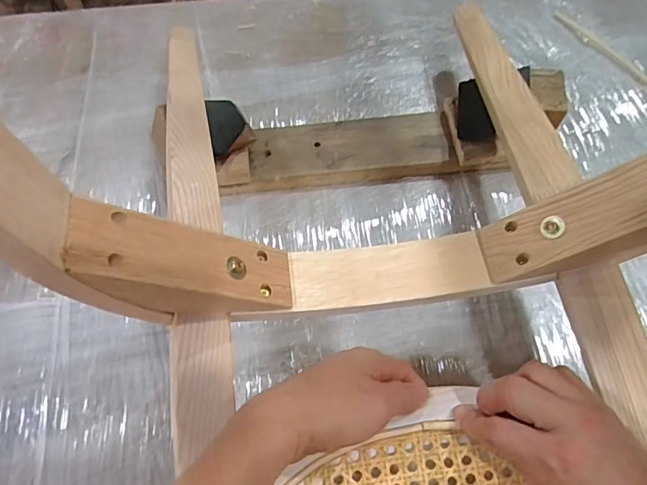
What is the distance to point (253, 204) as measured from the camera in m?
0.608

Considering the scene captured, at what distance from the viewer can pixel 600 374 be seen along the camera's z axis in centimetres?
38.1

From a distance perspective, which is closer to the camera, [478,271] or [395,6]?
[478,271]

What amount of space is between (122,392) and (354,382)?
284 mm

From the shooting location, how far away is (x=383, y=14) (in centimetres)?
77.1

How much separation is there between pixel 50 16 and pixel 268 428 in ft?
2.539

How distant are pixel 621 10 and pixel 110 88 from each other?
780 mm

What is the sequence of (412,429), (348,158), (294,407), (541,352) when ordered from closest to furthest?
(294,407)
(412,429)
(541,352)
(348,158)

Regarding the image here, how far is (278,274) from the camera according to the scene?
41.0 centimetres

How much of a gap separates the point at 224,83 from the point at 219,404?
1.602 feet

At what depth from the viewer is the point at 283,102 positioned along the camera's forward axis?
0.685 meters

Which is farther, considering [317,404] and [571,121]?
[571,121]

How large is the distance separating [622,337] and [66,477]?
50.6cm

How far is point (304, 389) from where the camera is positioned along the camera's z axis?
1.070 feet

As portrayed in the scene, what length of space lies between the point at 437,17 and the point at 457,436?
64.6 centimetres

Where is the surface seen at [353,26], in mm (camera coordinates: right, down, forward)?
(47, -333, 754)

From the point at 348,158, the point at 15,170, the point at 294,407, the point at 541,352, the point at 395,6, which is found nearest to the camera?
the point at 15,170

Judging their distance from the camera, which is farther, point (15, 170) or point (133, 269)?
point (133, 269)

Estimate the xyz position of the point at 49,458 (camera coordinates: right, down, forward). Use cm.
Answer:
(-26.3, 20.8, 47.1)

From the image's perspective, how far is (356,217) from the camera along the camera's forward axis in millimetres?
592

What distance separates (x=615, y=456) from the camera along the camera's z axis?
0.984ft

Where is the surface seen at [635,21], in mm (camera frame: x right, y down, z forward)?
(480, -340, 749)

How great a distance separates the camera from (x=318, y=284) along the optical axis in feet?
1.379
